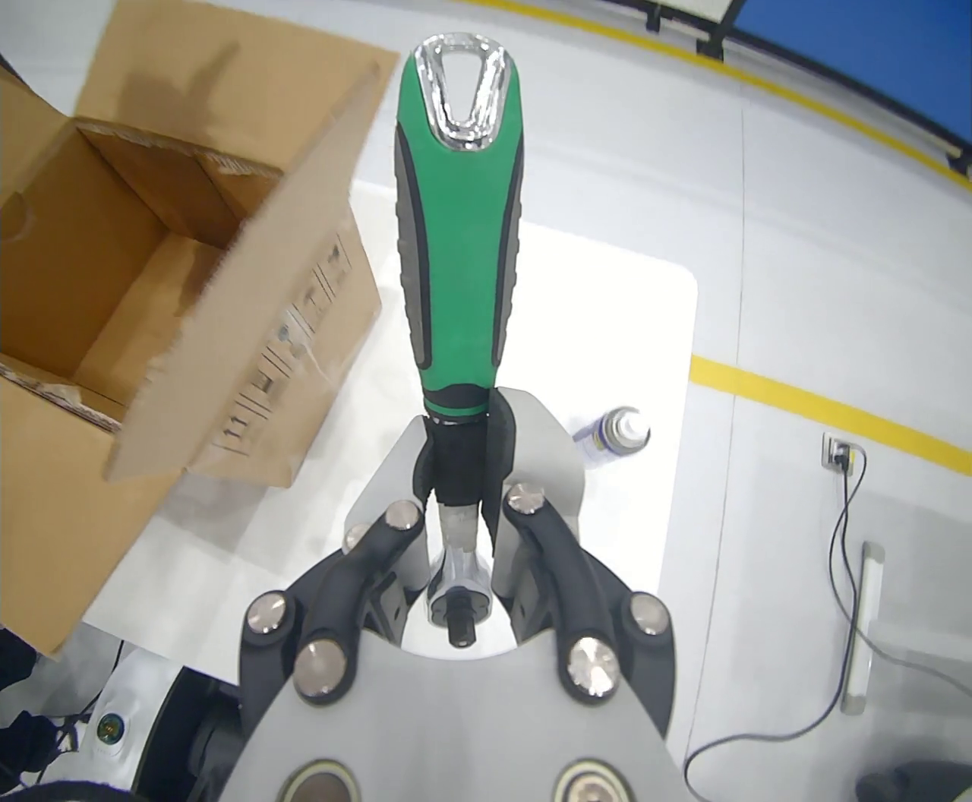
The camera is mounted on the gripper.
- the green handle at <457, 174> length (mm): 92
- front-most of the spray can at <619, 433>, the green handle at <457, 174>: green handle
- width of the green handle at <457, 174> in scene (mm): 28
